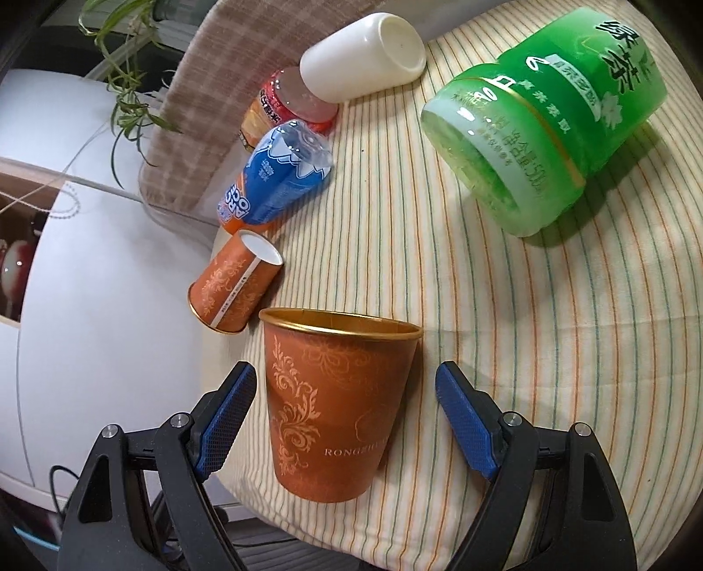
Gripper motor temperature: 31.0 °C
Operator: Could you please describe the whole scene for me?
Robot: A gripper with two black fingers and blue pads is positioned around a patterned reddish-brown paper cup on a striped cloth. Another similar cup, several drink bottles and a white container are also on the cloth. White cabinet-like surfaces and a trailing green plant are visible to the left, and the view is tilted.
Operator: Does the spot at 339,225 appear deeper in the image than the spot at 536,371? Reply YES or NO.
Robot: YES.
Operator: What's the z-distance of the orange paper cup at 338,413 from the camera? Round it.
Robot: 9 cm.
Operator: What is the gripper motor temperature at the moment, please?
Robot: 31.0 °C
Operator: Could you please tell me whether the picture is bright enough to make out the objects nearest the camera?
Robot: Yes, it's bright and clear enough.
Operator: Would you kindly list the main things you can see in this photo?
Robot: I can see two reddish-brown paper cups, a green bottle, a blue-labelled bottle, a bottle with a red cap or label, a white container, a striped cloth, a plant and two gripper fingers.
